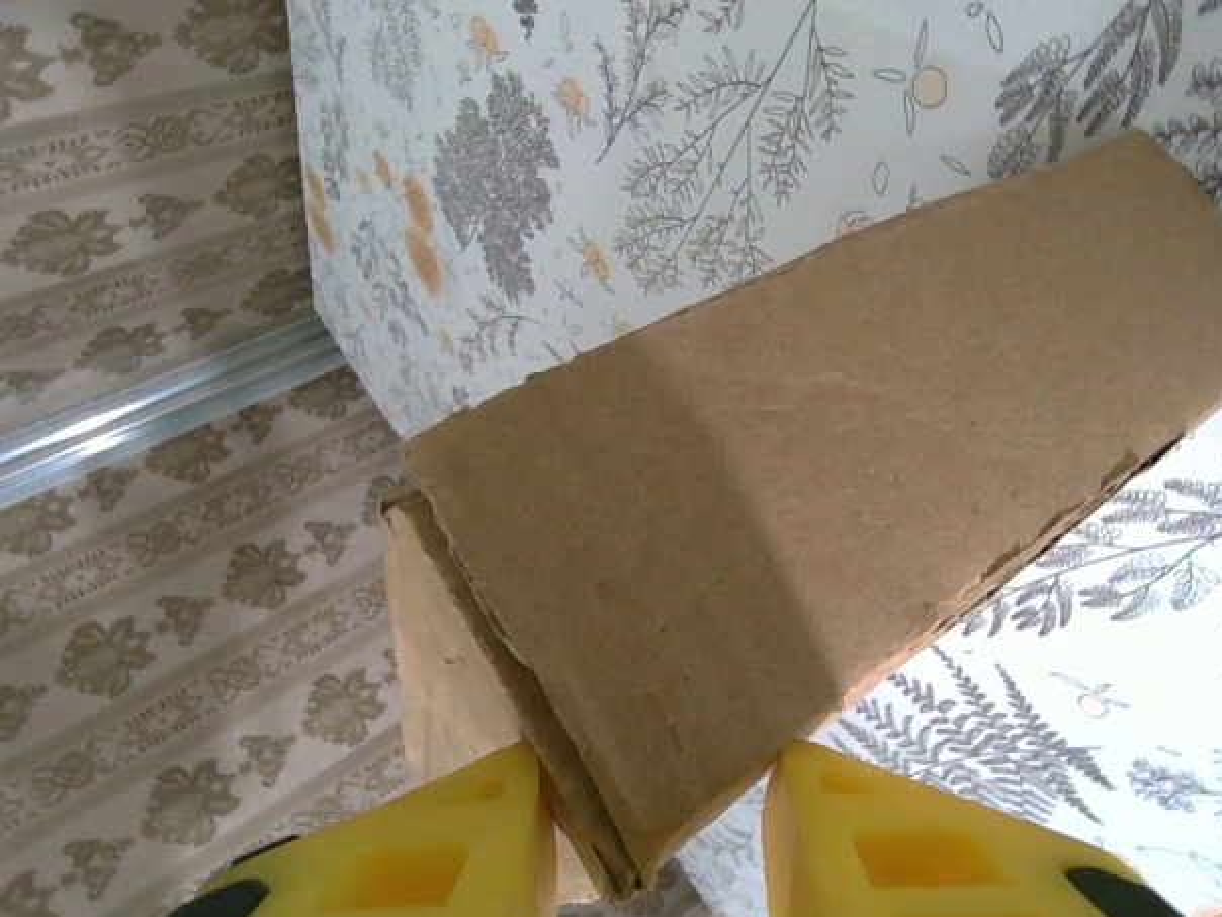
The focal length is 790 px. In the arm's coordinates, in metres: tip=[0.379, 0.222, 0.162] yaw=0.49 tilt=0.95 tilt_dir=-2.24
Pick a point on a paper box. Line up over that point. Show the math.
Paper box: at (721, 517)
Going straight down, the gripper lands at: (663, 786)
Gap right in the image ≈ -0.013 m, after correcting for the viewing angle (in raw pixels, the point is right of the landing spot)
Gap up in the image ≈ 0.023 m
Image right, in the arm's axes = (cos(yaw), sin(yaw)) = (cos(0.49), sin(0.49)) = (0.882, 0.471)
Image up, in the arm's axes = (-sin(yaw), cos(yaw)) = (-0.471, 0.882)
Move = gap right × image right + gap up × image up = -0.013 × (0.882, 0.471) + 0.023 × (-0.471, 0.882) = (-0.022, 0.014) m
Goal = tip + move = (0.379, 0.222) + (-0.022, 0.014) = (0.357, 0.236) m
Distance to move = √((-0.022)² + 0.014²) = 0.026 m
Lined up to begin with (within 0.02 m)? 0.026 ≥ 0.02, so no
